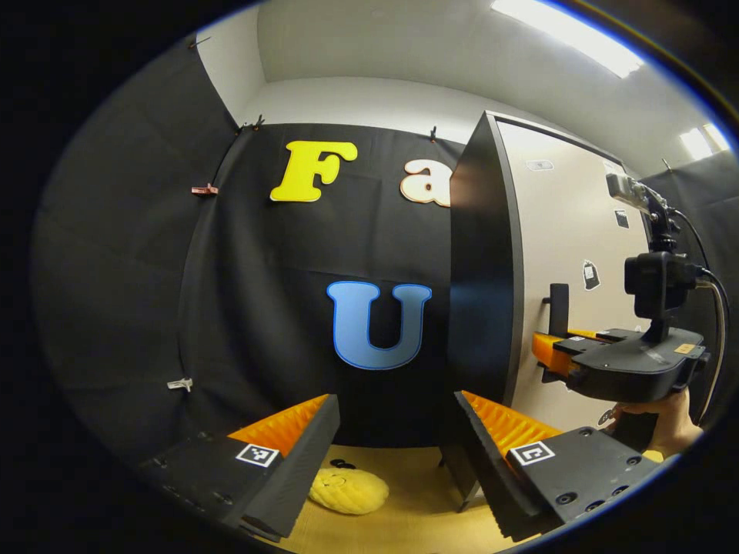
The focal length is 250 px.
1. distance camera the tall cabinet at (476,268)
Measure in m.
0.426 meters
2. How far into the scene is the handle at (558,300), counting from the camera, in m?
0.237 meters
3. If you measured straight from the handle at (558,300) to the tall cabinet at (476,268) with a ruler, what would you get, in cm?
19.8 centimeters
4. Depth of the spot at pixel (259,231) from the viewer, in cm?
73.4 centimeters
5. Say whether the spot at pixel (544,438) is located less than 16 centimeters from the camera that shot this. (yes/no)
Yes
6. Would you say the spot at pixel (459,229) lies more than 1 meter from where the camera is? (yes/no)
No
